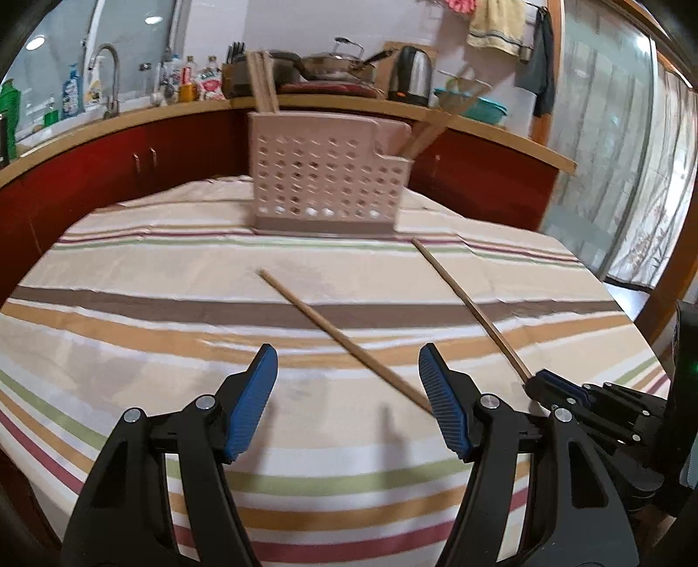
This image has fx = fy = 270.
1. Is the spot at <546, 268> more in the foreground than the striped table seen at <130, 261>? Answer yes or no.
no
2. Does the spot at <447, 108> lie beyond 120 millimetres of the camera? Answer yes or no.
yes
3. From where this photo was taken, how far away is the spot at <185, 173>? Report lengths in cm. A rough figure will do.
74
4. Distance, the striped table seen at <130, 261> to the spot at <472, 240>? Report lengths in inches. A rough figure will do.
19
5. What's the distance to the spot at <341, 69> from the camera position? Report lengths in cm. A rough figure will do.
77
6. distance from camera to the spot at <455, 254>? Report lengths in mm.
331
